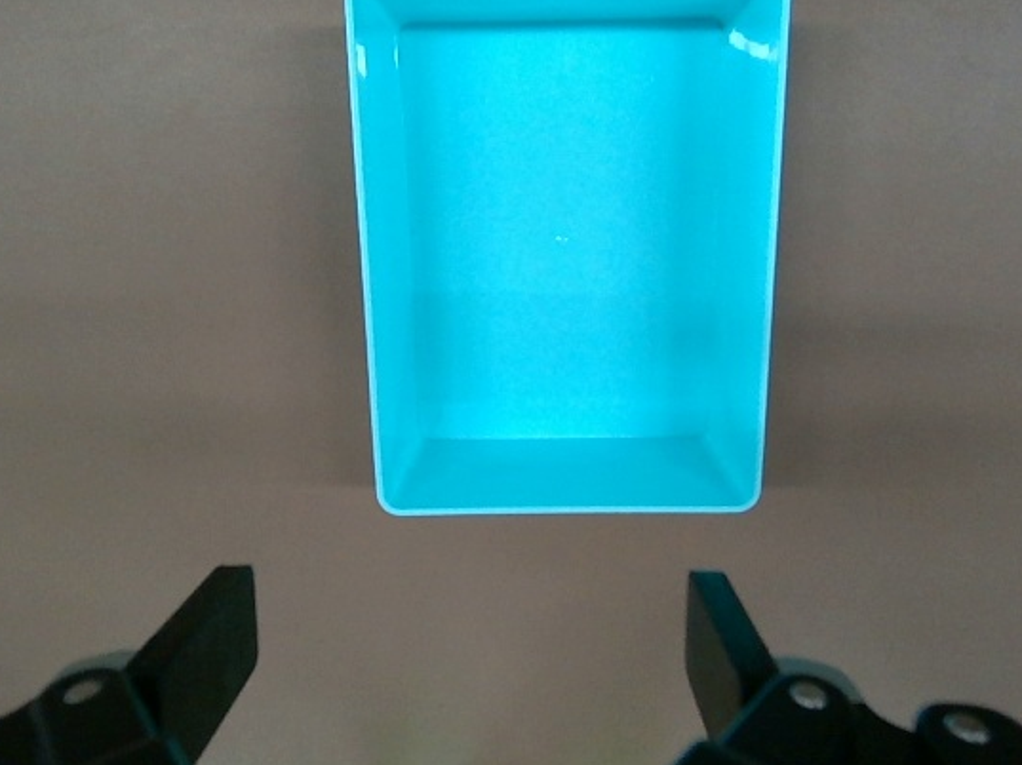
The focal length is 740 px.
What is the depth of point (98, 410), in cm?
49.8
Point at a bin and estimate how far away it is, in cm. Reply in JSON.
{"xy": [569, 240], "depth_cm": 47.9}
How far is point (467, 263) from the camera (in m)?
0.480
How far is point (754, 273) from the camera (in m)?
0.397
